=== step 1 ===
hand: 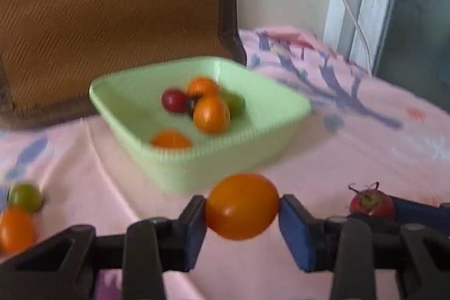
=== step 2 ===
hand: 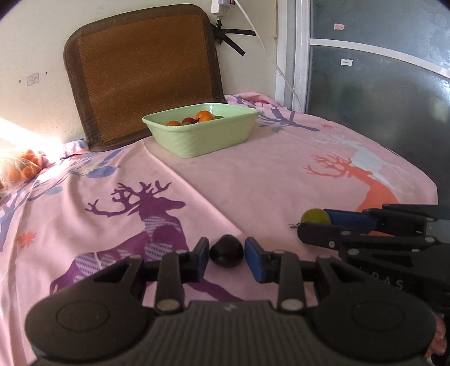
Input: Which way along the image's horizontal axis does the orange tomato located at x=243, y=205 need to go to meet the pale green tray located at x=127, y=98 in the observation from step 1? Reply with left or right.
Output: left
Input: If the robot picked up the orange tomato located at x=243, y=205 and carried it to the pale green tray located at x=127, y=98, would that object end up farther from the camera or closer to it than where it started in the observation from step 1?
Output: farther
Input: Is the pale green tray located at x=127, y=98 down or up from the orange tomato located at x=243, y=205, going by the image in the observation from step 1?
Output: up
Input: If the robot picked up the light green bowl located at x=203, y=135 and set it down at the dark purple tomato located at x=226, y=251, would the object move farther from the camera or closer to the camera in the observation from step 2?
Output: closer
